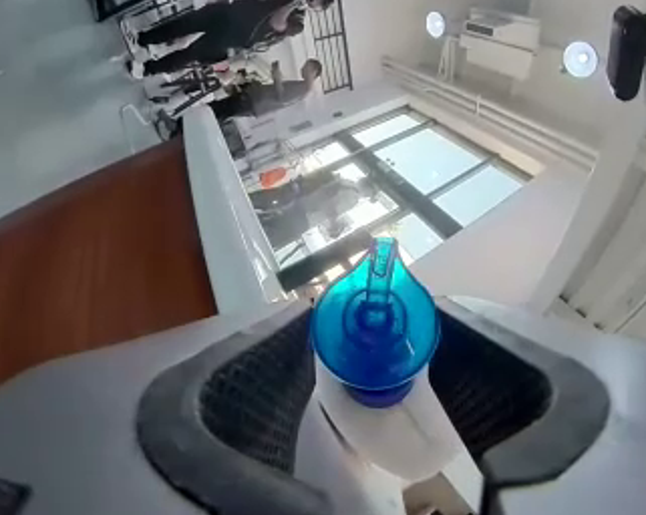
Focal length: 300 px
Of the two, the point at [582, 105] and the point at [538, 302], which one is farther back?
The point at [582, 105]

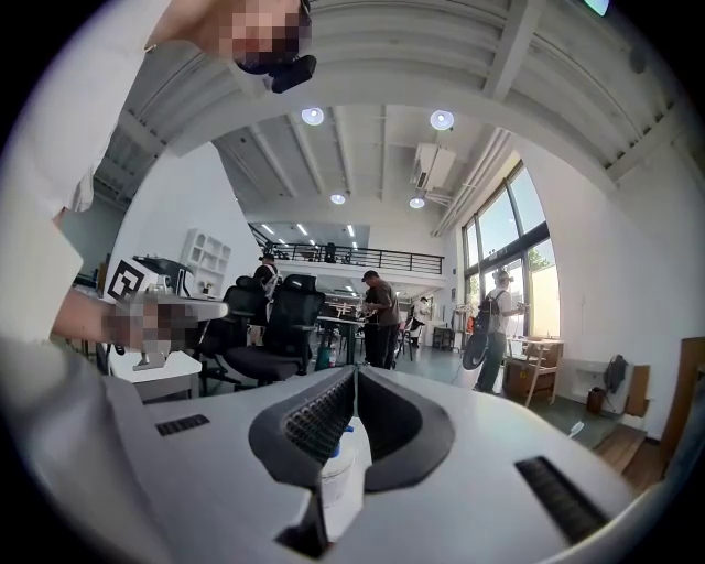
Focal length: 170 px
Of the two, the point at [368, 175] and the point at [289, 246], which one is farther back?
The point at [289, 246]

